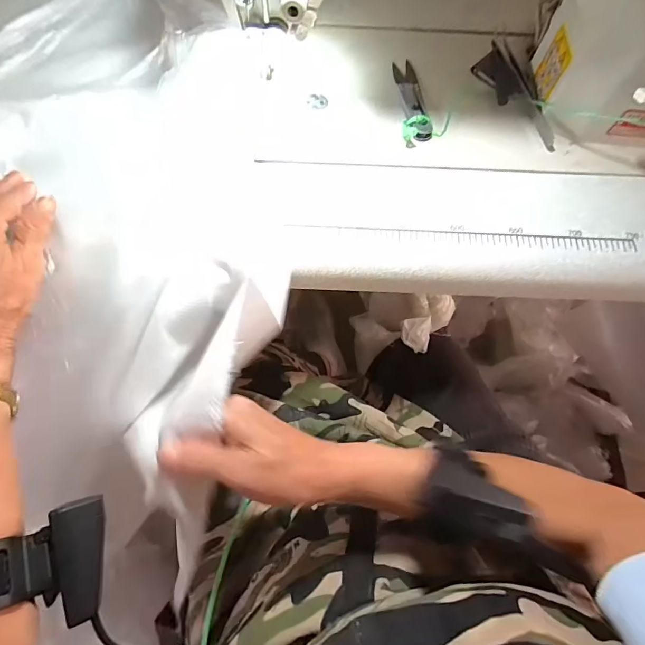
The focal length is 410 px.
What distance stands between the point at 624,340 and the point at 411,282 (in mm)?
499

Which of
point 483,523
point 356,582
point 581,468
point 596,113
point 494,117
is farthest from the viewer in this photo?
point 581,468

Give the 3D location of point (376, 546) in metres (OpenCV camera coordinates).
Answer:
(0.042, 0.173, 0.317)

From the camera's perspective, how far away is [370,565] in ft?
0.993

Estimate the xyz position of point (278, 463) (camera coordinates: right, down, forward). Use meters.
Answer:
(-0.028, 0.089, 0.259)

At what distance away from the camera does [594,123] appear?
0.349 metres

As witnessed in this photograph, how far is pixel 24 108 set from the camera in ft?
1.186

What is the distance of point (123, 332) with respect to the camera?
0.313 m

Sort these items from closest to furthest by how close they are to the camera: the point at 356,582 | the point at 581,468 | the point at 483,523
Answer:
1. the point at 483,523
2. the point at 356,582
3. the point at 581,468

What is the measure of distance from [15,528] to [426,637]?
23.6 cm

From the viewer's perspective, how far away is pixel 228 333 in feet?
0.850

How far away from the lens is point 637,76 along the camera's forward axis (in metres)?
0.306

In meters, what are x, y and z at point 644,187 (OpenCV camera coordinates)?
(0.281, -0.118, 0.358)

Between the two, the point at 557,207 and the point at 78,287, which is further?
the point at 557,207

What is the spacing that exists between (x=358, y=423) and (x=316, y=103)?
1.070ft

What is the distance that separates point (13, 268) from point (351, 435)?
1.045ft

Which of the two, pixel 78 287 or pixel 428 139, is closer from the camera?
pixel 78 287

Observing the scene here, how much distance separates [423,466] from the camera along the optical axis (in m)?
0.268

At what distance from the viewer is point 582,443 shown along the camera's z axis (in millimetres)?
864

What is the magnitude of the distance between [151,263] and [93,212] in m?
0.069

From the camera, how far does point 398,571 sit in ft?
0.981

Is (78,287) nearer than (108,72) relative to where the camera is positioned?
Yes

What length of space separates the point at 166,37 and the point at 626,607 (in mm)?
543
